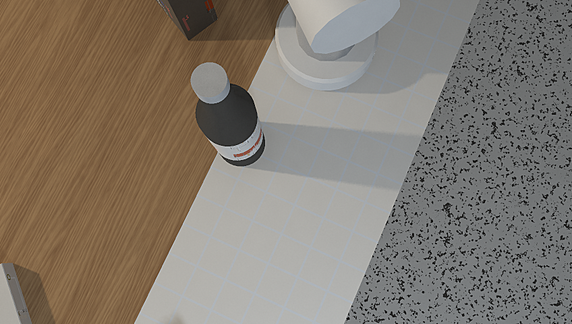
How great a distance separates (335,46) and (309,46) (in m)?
0.070

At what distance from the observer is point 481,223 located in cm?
142.1

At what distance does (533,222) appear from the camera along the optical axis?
141.8cm

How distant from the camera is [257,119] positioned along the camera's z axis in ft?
1.735

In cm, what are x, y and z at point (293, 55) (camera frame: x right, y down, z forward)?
(0.9, -13.1, 62.7)

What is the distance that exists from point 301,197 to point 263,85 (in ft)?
0.499

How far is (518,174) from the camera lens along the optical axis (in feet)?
4.735

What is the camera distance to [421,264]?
1.405 meters

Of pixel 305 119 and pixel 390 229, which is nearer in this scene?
pixel 305 119

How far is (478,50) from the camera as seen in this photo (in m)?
1.515

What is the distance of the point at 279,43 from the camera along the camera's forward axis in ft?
2.068

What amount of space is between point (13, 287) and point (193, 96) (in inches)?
12.26

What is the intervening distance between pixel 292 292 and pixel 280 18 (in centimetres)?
33.4

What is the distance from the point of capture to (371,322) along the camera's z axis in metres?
1.380

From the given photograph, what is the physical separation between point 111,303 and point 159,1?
37.7cm

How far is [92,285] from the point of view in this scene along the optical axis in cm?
61.7

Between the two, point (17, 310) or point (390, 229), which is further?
point (390, 229)

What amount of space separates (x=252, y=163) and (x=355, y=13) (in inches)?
9.31

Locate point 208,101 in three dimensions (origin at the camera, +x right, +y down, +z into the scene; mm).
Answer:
(-64, -50, 426)

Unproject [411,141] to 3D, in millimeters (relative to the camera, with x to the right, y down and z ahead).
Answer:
(156, -26, 638)
